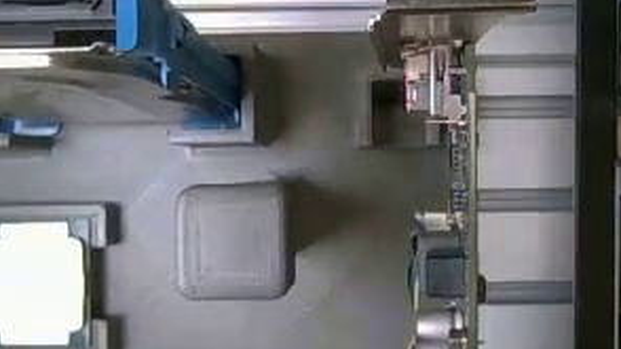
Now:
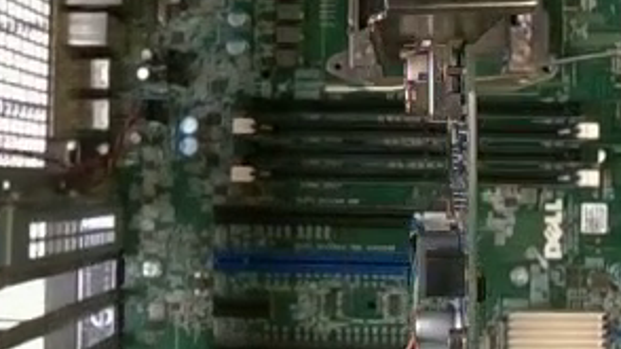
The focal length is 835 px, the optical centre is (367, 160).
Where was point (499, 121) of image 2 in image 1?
out of view
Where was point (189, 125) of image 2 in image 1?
out of view
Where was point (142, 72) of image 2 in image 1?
out of view
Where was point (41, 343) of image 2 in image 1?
out of view
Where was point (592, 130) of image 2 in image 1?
out of view
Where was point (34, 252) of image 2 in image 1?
out of view
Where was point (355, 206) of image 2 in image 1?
out of view
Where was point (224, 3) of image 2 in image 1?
out of view
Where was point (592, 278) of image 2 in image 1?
out of view
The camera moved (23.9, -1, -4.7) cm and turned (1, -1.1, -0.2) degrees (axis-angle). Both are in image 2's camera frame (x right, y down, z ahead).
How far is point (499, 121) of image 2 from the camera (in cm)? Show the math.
Match in image 1: out of view, so can't triangulate
Depth by eye ≈ 36.8 cm
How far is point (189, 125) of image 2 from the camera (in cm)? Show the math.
Match in image 1: out of view, so can't triangulate
Depth by eye ≈ 36.7 cm
